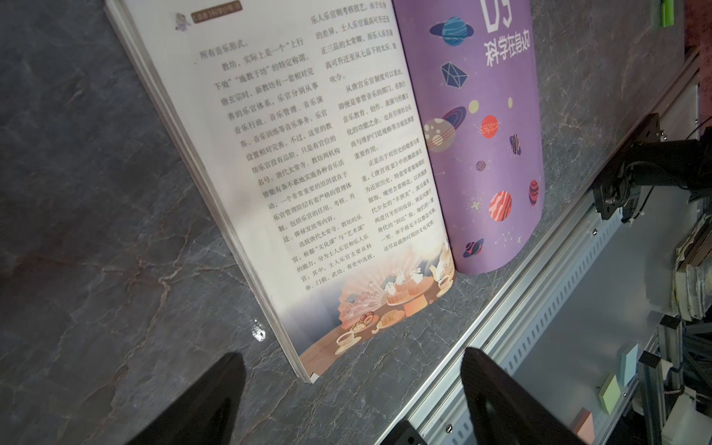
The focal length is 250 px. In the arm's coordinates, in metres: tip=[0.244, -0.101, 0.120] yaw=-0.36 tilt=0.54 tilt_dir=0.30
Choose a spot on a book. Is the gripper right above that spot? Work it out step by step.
Book: pixel (352, 122)
Where the gripper would land: (293, 269)
Offset right in the picture: about 0.048 m
Offset up in the picture: about 0.106 m
Picture right, in the arm's axes = (cos(yaw), sin(yaw)) = (cos(-0.36), sin(-0.36)) = (0.936, -0.352)
Picture up, in the arm's axes = (-sin(yaw), cos(yaw)) = (0.352, 0.936)
Move = offset right * picture right + offset up * picture up = 0.048 * (0.936, -0.352) + 0.106 * (0.352, 0.936) = (0.082, 0.082) m
Goal = tip + move = (0.244, -0.101) + (0.082, 0.082) = (0.326, -0.019) m
Distance to move = sqrt(0.082^2 + 0.082^2) = 0.116 m
Lined up (within 0.02 m)? 0.116 >= 0.02, so no
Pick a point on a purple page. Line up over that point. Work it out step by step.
Purple page: pixel (468, 40)
Where the gripper would land: (293, 269)
Offset right in the picture: about 0.126 m
Offset up in the picture: about 0.160 m
Picture right, in the arm's axes = (cos(yaw), sin(yaw)) = (cos(-0.36), sin(-0.36)) = (0.936, -0.352)
Picture up, in the arm's axes = (-sin(yaw), cos(yaw)) = (0.352, 0.936)
Move = offset right * picture right + offset up * picture up = 0.126 * (0.936, -0.352) + 0.160 * (0.352, 0.936) = (0.174, 0.105) m
Goal = tip + move = (0.244, -0.101) + (0.174, 0.105) = (0.418, 0.004) m
Distance to move = sqrt(0.174^2 + 0.105^2) = 0.203 m
Lined up to begin with (within 0.02 m)? 0.203 >= 0.02, so no
